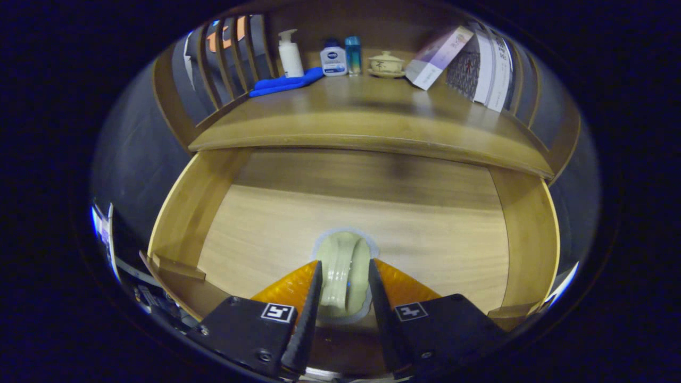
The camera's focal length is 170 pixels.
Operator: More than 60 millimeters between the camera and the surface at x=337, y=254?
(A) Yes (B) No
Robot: A
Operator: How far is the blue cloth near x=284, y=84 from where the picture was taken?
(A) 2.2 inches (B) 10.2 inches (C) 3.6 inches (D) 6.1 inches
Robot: B
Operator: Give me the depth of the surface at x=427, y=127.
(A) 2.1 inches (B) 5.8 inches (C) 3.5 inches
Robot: B
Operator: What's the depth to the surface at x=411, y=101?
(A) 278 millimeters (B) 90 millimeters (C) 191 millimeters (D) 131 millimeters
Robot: C
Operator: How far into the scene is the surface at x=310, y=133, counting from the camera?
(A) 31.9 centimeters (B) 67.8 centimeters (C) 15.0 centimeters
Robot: C
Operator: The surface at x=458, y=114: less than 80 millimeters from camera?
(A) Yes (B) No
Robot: B
